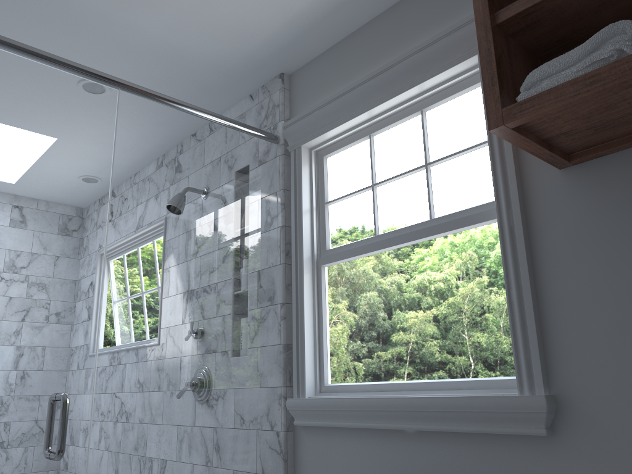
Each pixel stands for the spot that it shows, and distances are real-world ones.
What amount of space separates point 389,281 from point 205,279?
954 centimetres

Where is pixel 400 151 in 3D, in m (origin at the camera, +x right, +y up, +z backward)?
(0.59, 0.60, -3.86)

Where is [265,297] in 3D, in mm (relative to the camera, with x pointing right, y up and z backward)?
(-511, -611, -5556)

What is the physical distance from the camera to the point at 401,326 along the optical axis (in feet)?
46.0

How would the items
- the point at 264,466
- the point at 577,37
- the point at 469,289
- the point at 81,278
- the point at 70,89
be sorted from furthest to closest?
the point at 469,289 > the point at 81,278 > the point at 70,89 > the point at 264,466 > the point at 577,37

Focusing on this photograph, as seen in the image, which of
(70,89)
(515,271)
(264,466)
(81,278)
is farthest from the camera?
(81,278)

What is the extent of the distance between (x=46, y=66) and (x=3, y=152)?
4.09 feet

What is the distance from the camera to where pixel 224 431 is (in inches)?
183

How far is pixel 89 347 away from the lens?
558 cm

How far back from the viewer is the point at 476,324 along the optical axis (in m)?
13.4

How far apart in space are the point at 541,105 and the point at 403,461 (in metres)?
1.12

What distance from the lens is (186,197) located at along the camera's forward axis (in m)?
6.23

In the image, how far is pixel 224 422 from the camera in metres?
4.70

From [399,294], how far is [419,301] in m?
0.56

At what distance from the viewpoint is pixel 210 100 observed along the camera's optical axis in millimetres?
2705

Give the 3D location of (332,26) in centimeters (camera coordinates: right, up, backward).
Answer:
(7, 84, -218)

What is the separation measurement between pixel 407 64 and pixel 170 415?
12.9 ft

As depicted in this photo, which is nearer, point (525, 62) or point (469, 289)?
point (525, 62)

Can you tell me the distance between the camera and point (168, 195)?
629cm

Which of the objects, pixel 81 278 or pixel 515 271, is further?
pixel 81 278

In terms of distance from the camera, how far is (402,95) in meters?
1.93

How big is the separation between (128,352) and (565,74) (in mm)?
5001

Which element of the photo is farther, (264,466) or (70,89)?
(70,89)
